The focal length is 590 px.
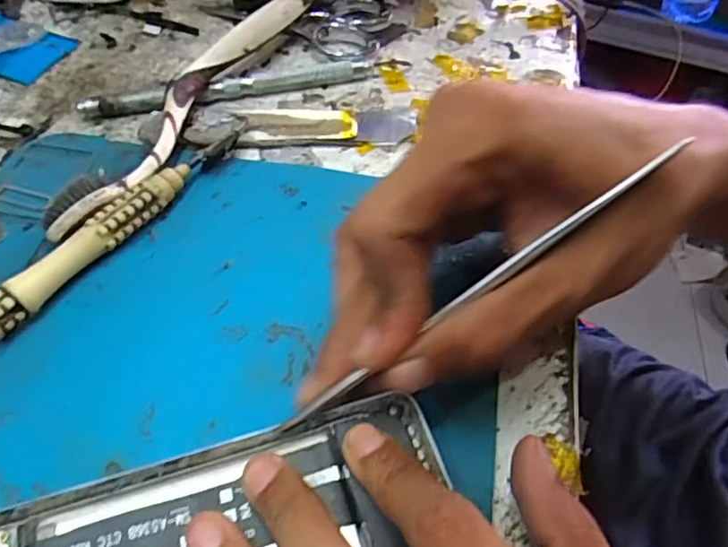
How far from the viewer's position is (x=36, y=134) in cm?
25.1

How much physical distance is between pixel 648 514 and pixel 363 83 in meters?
0.353

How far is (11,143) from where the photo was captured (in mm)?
250

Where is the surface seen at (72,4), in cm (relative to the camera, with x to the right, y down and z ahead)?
(-15.2, -14.0, 30.8)

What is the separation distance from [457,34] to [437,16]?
18 millimetres

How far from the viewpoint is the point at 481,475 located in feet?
0.558

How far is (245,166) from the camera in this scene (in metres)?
0.243

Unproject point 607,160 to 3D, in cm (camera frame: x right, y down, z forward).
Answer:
(6.4, -3.0, 15.4)

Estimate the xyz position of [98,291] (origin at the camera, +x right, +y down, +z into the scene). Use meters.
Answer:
(-0.090, 0.006, 0.201)

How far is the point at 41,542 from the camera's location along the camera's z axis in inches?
5.81

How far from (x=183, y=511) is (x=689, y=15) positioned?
1155 millimetres

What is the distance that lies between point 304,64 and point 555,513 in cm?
22.7

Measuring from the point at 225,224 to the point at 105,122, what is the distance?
8.4cm

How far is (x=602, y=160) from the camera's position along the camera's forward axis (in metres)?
0.154

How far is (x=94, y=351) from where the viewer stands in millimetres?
190

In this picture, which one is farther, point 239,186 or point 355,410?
point 239,186

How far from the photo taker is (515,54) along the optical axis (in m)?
0.298

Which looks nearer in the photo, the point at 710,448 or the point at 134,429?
the point at 134,429

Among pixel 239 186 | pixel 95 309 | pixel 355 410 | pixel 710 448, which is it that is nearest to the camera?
pixel 355 410

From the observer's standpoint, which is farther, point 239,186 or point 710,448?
point 710,448

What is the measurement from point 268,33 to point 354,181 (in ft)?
0.295

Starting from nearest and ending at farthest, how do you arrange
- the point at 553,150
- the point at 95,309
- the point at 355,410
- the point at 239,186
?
the point at 553,150
the point at 355,410
the point at 95,309
the point at 239,186

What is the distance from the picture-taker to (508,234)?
0.536 feet
